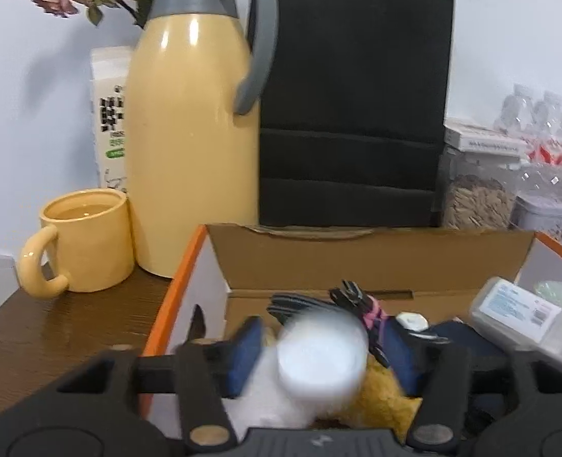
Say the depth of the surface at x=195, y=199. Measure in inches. approx. 13.5 in
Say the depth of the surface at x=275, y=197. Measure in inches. approx. 19.2 in
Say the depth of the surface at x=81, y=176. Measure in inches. approx. 24.5 in
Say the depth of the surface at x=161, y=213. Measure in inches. approx. 13.6 in
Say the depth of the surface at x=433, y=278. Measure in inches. approx. 13.5 in
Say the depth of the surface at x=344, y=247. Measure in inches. approx. 12.9 in
